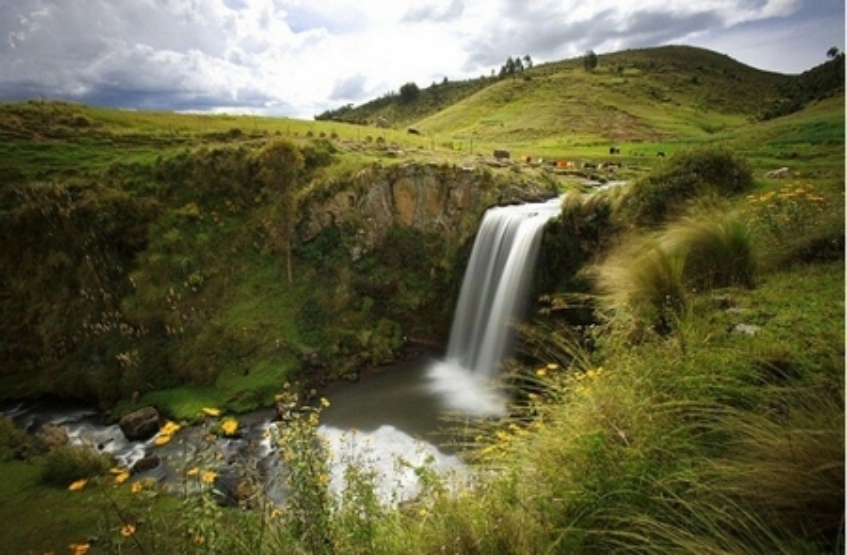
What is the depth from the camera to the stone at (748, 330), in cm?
445.3
